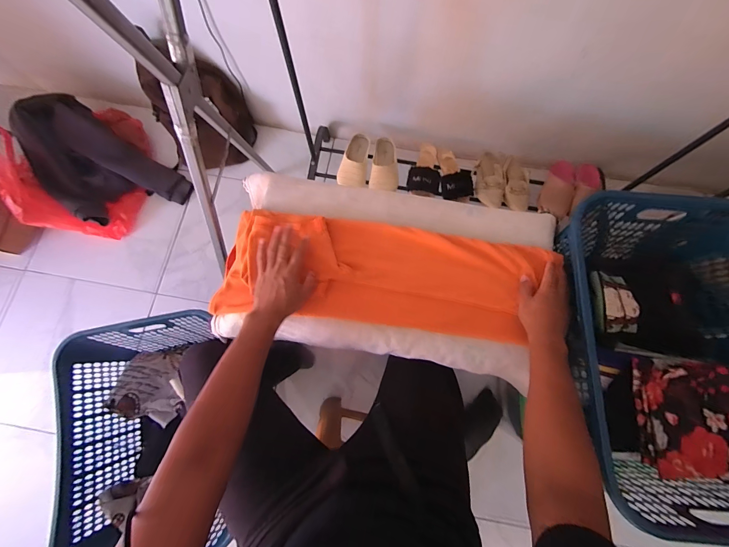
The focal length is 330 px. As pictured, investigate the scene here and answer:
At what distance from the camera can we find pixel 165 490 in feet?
1.141

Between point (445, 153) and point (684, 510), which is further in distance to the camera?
point (445, 153)

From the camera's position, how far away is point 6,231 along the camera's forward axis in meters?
1.201

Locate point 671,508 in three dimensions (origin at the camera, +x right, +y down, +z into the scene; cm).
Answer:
(50.5, 38.6, 53.5)

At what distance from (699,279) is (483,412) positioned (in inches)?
26.76

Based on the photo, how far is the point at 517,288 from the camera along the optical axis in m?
0.619

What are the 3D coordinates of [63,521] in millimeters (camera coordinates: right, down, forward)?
(-714, 589, 771)

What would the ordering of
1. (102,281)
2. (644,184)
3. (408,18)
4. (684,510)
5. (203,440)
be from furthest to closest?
(102,281), (644,184), (408,18), (684,510), (203,440)

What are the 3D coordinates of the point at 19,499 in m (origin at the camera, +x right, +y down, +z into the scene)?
(-1.184, 0.777, 1.117)

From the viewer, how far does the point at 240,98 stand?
121.8 centimetres

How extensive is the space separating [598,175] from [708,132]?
1.024ft

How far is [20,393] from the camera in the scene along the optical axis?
1179mm

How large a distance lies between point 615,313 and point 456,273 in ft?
1.342

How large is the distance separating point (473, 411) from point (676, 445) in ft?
1.838

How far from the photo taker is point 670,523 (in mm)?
495

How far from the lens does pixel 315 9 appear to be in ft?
2.910

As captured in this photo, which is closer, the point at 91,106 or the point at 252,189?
the point at 252,189

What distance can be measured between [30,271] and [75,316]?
242mm

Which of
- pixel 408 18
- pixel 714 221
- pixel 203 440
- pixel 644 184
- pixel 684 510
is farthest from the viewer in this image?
pixel 644 184

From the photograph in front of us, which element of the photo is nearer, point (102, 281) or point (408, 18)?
point (408, 18)

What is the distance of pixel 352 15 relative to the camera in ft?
2.936

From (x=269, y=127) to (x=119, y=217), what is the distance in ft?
2.266

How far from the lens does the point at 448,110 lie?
118.3cm
